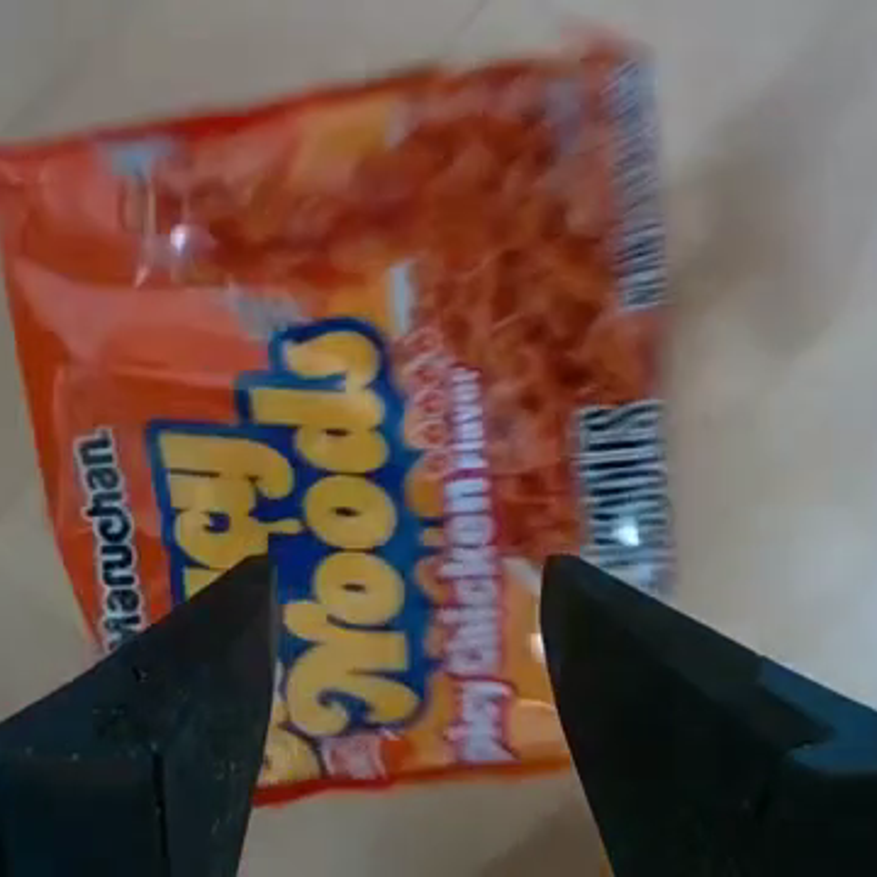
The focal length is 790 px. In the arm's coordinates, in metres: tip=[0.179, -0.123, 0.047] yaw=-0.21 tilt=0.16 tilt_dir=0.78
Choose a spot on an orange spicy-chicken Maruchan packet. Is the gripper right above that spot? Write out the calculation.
Orange spicy-chicken Maruchan packet: at (352, 415)
Spot straight below the gripper: (382, 531)
Gap right in the picture ~ -0.005 m
Gap up in the picture ~ 0.019 m
Picture right, in the arm's axes = (cos(yaw), sin(yaw)) = (cos(-0.21), sin(-0.21)) = (0.978, -0.208)
Picture up, in the arm's axes = (-sin(yaw), cos(yaw)) = (0.208, 0.978)
Move = gap right * picture right + gap up * picture up = -0.005 * (0.978, -0.208) + 0.019 * (0.208, 0.978) = (-0.001, 0.020) m
Target = tip + move = (0.179, -0.123) + (-0.001, 0.020) = (0.178, -0.103) m
Length of the move = sqrt((-0.001)**2 + 0.020**2) = 0.02002 m
Lined up (within 0.02 m)? 0.02002 >= 0.02, so no
